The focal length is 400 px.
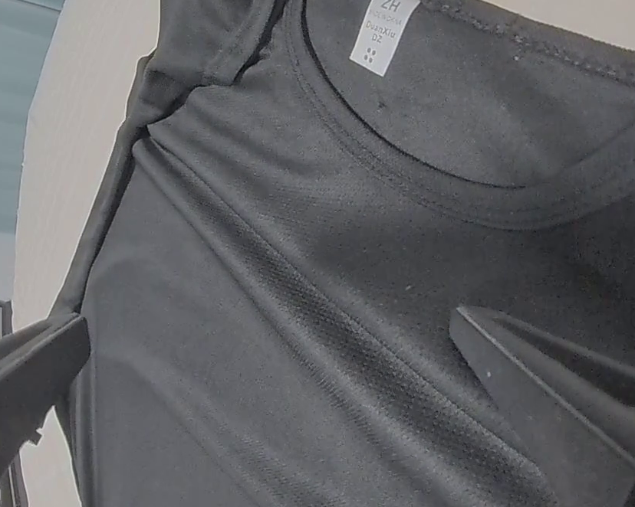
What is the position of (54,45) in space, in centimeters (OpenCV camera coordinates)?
(-77.7, -56.9, 89.6)

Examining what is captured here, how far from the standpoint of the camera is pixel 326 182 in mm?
153

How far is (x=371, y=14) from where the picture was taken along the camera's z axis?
0.133m

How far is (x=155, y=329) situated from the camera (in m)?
0.254

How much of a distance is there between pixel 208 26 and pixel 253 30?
1.33 inches

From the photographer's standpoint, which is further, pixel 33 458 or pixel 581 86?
pixel 33 458

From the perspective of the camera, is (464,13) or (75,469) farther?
(75,469)

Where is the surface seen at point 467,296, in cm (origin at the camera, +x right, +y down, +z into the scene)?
(4.2, 1.3, 11.5)

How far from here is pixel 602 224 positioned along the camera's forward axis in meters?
0.088

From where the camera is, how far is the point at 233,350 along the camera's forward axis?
0.196 meters

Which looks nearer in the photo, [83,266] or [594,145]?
[594,145]

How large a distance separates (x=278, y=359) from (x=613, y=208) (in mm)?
133

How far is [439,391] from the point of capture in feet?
0.396

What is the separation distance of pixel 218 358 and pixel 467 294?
0.134 m

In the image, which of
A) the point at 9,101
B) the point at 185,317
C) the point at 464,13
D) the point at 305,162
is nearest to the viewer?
the point at 464,13

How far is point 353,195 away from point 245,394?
107mm

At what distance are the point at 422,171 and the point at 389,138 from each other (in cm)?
1.9

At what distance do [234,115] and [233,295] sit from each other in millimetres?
92

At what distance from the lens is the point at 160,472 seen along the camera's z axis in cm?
25.3

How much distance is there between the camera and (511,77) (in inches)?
3.95

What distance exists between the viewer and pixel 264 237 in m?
0.180

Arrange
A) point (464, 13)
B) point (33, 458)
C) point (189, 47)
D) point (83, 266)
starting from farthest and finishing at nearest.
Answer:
1. point (33, 458)
2. point (83, 266)
3. point (189, 47)
4. point (464, 13)

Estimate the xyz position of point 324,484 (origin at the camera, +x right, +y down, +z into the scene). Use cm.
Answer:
(0.5, 9.2, 15.7)
